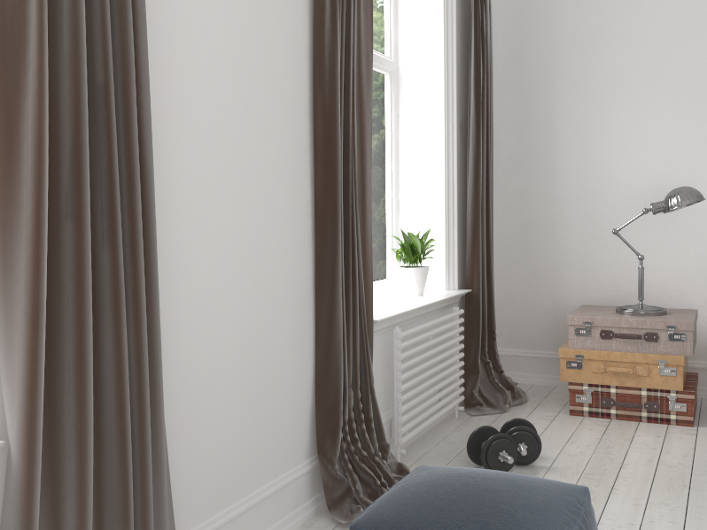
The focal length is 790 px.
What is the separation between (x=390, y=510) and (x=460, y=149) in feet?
9.46

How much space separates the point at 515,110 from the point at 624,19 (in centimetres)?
85

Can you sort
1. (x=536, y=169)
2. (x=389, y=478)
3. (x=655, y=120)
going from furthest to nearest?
1. (x=536, y=169)
2. (x=655, y=120)
3. (x=389, y=478)

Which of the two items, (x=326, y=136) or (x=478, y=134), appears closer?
(x=326, y=136)

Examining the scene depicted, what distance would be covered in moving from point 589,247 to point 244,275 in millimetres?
2965

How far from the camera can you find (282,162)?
275 cm

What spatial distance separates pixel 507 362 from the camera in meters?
5.15

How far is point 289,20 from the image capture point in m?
2.77

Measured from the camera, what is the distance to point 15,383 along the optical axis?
162 centimetres

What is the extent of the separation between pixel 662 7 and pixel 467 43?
3.92 feet

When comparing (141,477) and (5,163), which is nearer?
(5,163)

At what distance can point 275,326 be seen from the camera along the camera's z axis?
2.74 meters

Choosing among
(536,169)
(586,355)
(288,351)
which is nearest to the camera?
(288,351)

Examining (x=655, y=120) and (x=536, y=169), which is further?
(x=536, y=169)

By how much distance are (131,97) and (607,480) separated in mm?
2493

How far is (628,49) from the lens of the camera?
15.4ft

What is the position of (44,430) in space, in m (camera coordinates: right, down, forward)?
(-0.66, 0.35, 1.72)

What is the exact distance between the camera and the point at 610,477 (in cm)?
331

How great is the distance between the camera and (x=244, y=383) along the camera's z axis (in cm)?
257

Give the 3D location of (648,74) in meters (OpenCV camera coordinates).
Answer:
(1.79, -1.15, 4.65)

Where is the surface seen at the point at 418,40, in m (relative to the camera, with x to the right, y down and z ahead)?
(0.37, -1.28, 4.40)

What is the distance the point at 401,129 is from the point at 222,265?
2284 millimetres

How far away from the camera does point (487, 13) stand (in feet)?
15.0
